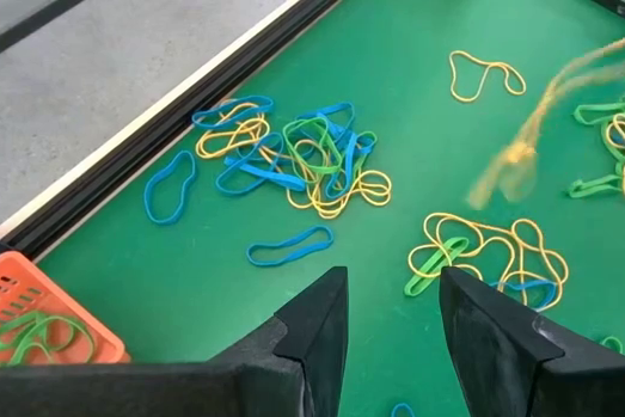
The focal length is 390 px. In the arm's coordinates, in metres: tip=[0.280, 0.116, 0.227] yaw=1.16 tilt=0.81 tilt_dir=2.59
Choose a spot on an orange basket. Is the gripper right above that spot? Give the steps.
Orange basket: pixel (13, 288)
Going straight down, the gripper lands at: (331, 363)
Offset right in the picture ≈ -0.233 m
Offset up in the picture ≈ 0.044 m
Picture right, in the arm's axes = (cos(yaw), sin(yaw)) = (cos(1.16), sin(1.16)) = (0.399, 0.917)
Picture up, in the arm's axes = (-sin(yaw), cos(yaw)) = (-0.917, 0.399)
Move = offset right × picture right + offset up × picture up = -0.233 × (0.399, 0.917) + 0.044 × (-0.917, 0.399) = (-0.133, -0.196) m
Target = tip + move = (0.280, 0.116) + (-0.133, -0.196) = (0.147, -0.080) m
Distance to move = √((-0.133)² + (-0.196)²) = 0.237 m
Lined up (within 0.02 m)? 0.237 ≥ 0.02, so no
